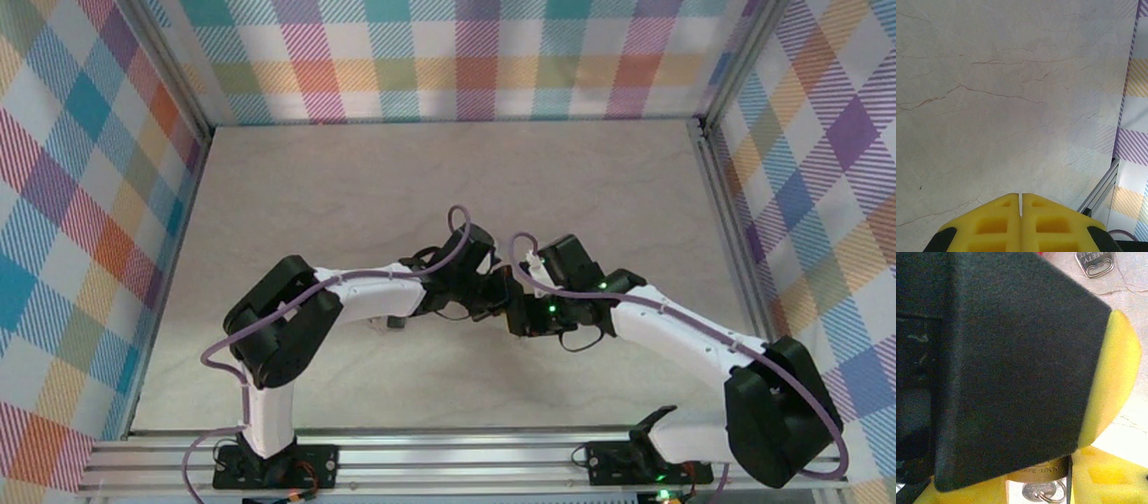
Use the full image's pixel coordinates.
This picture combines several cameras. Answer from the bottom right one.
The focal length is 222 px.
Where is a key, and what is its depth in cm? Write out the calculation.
Location: (1096, 256)
Edges: (1075, 256), (1114, 256)
Size in the image = 1114 - 1075 = 39 px
Actual size ≈ 2.4 cm
Depth = focal length · actual size / size in the image = 222 · 2.4 / 39 = 13.7 cm
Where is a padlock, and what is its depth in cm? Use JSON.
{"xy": [1039, 474], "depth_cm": 7.9}
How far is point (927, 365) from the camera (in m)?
0.05
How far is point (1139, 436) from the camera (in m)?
0.14
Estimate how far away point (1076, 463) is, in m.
0.07
